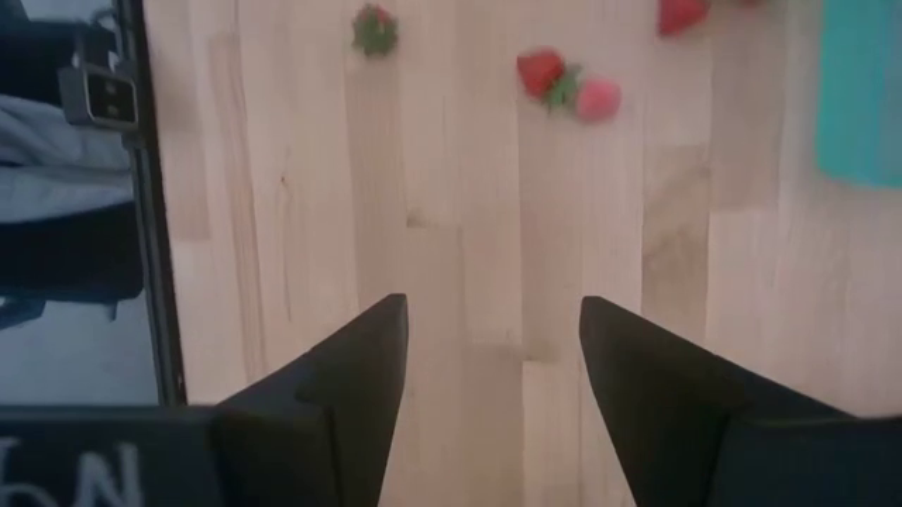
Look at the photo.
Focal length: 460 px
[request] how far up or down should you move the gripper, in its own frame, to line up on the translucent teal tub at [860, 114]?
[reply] 0.035 m up.
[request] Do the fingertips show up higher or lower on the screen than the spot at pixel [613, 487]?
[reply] Higher.
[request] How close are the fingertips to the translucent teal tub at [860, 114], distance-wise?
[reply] About 0.365 m.
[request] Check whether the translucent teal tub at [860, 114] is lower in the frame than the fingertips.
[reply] No.
